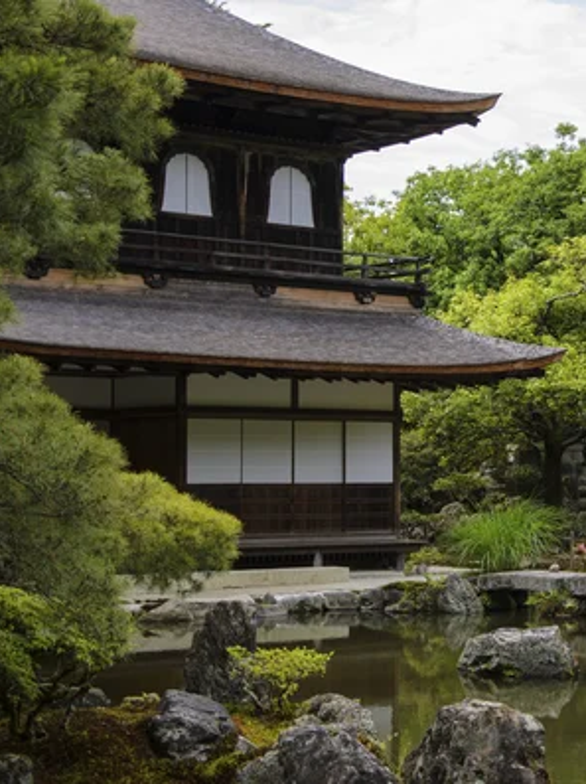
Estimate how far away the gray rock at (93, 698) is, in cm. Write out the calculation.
Edge pixels: (71, 703), (112, 702)
True size ≈ 27.4 cm
Apparent size = √((112 − 71)² + (703 − 702)²) = 41 px
Focal length ≈ 1490 px
Distance = focal length × true size ÷ apparent size = 1490 × 27.4 ÷ 41 = 995.8 cm
